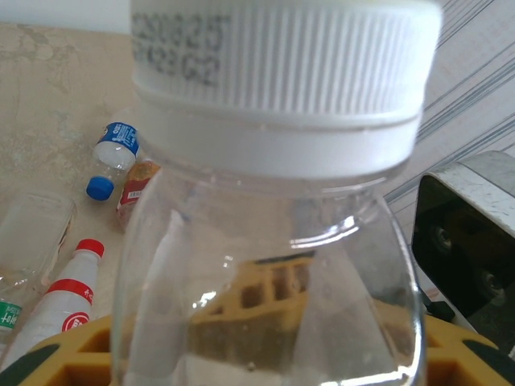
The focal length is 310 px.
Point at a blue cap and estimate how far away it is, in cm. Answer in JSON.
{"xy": [99, 189], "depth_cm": 40.7}
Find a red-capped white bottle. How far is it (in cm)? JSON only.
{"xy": [63, 309], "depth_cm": 29.7}
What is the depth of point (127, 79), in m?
0.60
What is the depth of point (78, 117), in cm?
48.5
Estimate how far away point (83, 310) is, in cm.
31.1
